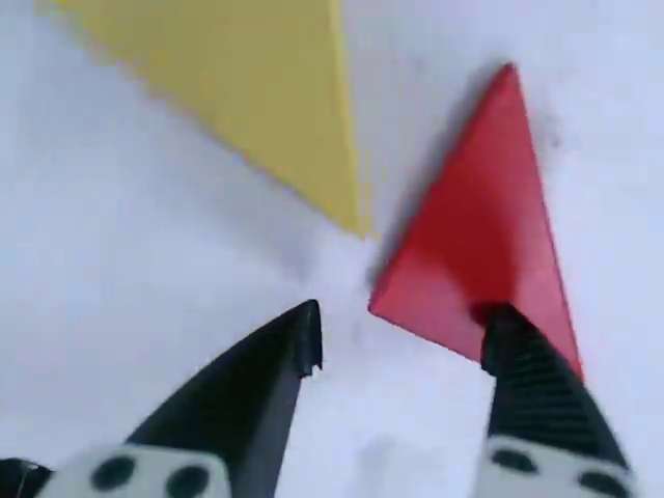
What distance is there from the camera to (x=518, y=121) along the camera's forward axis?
0.120 metres

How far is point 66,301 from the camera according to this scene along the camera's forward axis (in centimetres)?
16.5

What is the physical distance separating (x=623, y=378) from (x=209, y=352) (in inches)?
5.48

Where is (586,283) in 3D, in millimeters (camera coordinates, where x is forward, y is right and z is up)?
(139, 71, -10)

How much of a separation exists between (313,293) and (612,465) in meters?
0.096

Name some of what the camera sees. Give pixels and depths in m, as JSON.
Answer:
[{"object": "red triangle", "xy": [487, 259], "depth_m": 0.137}, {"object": "yellow triangle", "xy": [250, 94], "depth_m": 0.126}]

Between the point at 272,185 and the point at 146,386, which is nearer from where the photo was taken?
the point at 272,185

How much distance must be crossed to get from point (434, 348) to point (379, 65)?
0.295 ft

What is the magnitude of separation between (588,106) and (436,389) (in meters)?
0.100

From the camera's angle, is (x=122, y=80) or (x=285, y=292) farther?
(x=285, y=292)

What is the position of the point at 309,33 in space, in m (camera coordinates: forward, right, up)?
(0.118, -0.009, 0.054)

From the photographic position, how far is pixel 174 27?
12.1 cm

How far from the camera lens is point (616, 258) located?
0.135 metres

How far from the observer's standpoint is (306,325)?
0.395ft

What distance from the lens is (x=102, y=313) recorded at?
0.166 meters

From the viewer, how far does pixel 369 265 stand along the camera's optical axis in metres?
0.145

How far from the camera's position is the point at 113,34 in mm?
124

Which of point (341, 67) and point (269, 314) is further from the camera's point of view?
point (269, 314)
